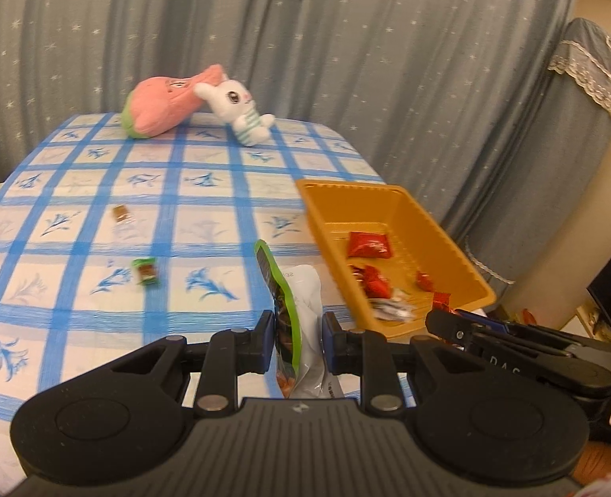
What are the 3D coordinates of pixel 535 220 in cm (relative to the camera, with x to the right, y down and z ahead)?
(99.3, -11.6, 99.5)

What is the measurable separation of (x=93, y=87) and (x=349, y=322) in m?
0.867

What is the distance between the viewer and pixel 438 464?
0.135 ft

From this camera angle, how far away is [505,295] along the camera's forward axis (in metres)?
1.399

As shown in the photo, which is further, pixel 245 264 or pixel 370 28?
pixel 370 28

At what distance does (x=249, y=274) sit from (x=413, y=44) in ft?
2.912

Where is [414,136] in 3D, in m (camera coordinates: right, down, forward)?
(0.438, -0.448, 1.077)

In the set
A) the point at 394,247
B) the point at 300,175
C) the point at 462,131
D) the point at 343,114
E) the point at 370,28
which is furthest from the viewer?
the point at 462,131

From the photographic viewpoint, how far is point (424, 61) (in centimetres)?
84.8

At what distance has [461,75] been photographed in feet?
2.882

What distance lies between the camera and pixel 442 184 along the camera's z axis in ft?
3.830

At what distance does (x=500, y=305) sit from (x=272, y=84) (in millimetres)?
1606

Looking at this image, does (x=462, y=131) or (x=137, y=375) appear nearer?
(x=137, y=375)

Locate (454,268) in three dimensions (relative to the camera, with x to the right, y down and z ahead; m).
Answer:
(0.216, 0.030, 0.392)

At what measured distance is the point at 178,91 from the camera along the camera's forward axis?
0.509 m

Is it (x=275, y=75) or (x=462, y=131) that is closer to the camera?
(x=275, y=75)

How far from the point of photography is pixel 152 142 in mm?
543

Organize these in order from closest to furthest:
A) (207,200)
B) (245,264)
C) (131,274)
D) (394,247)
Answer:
(131,274), (245,264), (207,200), (394,247)

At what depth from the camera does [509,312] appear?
1374mm

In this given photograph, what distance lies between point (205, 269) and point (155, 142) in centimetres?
37.0

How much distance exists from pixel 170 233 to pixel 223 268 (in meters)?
0.094

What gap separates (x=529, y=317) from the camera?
1.225 metres

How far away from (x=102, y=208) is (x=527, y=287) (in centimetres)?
178.2
